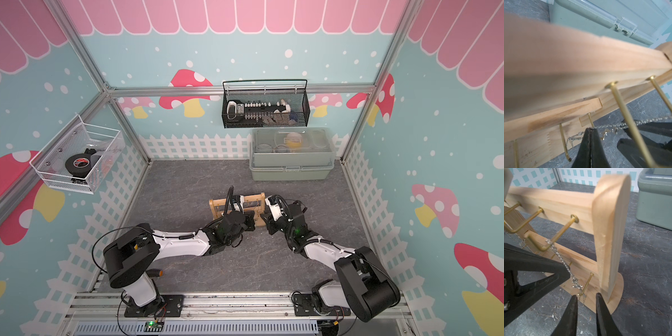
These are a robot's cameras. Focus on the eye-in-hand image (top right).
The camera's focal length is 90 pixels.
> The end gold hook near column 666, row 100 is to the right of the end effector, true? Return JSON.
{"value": true}
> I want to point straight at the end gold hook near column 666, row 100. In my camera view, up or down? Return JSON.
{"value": "up"}
